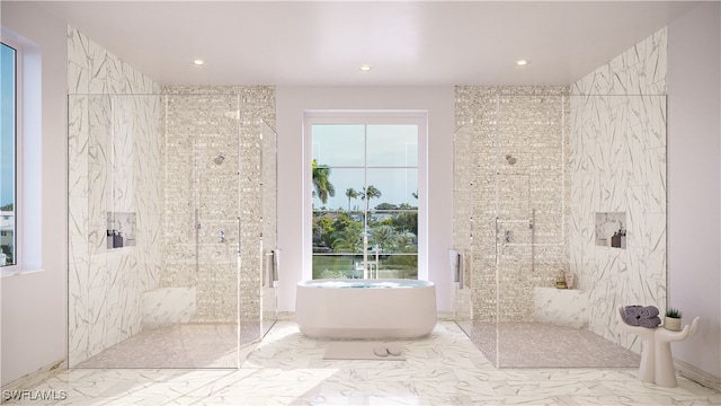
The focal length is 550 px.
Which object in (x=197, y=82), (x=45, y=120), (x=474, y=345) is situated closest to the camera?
(x=45, y=120)

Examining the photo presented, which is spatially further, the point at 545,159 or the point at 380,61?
the point at 380,61

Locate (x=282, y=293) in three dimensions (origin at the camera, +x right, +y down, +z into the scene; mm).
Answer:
(-871, 1008, 6066)

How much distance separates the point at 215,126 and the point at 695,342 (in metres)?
3.77

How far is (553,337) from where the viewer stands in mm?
4316

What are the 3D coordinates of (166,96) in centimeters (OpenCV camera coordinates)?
(-146, -80, 410)

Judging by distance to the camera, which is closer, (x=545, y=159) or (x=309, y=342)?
(x=545, y=159)

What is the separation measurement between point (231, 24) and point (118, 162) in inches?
53.5

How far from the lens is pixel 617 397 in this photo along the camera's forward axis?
3.52 m

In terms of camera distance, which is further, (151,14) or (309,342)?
(309,342)

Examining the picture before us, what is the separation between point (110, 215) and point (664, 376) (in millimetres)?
4144

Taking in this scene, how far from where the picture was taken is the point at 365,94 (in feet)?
19.9

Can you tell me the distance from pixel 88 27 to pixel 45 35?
37cm

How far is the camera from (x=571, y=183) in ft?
13.6

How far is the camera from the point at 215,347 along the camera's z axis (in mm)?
4270

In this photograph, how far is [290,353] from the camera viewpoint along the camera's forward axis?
4.65 meters

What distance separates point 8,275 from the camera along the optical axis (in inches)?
136

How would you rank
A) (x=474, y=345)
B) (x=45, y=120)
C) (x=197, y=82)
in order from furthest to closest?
1. (x=197, y=82)
2. (x=474, y=345)
3. (x=45, y=120)

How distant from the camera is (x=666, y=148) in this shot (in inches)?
160

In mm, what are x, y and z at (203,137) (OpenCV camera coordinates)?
(-1177, -494, 4086)

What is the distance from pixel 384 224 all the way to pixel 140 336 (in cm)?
296

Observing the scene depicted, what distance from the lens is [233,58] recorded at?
4969 millimetres

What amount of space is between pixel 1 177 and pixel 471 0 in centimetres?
337
